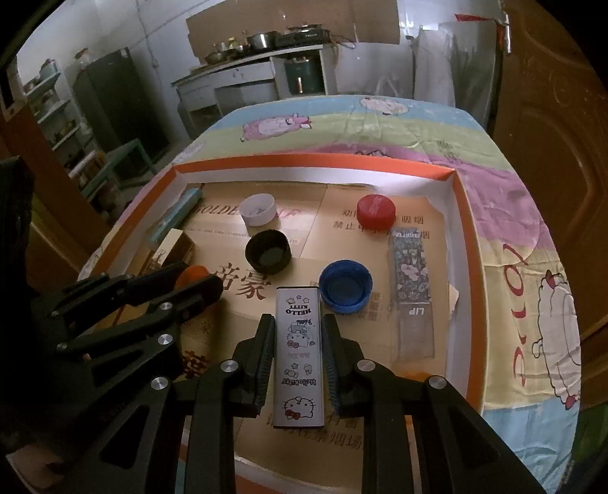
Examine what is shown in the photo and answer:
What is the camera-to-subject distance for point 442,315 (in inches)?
4.58

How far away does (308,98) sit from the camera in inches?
16.11

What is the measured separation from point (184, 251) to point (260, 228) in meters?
0.067

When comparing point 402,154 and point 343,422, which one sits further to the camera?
point 402,154

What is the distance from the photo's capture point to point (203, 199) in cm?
23.2

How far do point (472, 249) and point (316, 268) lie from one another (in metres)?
0.102

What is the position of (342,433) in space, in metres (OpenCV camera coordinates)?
(0.022, 0.088, 0.095)

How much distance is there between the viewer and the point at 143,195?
0.281 metres

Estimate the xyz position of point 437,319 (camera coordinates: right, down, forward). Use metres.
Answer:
(0.080, 0.034, 0.116)

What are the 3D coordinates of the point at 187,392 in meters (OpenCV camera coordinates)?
(-0.038, 0.045, 0.064)

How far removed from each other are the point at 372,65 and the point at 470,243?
1914 millimetres

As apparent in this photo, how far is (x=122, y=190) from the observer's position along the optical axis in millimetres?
1575

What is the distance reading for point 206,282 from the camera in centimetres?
13.6

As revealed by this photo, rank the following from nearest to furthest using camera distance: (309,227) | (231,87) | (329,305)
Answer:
(329,305) < (309,227) < (231,87)

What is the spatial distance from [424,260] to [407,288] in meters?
0.021

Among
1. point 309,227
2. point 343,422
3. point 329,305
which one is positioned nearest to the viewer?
point 343,422

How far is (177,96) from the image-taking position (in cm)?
178.5

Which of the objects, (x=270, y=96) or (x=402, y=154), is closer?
(x=402, y=154)

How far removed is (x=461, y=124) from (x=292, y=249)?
0.378m

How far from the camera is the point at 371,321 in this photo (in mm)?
125

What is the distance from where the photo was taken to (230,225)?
195 millimetres

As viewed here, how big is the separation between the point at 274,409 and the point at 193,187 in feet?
0.818

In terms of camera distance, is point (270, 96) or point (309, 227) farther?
point (270, 96)
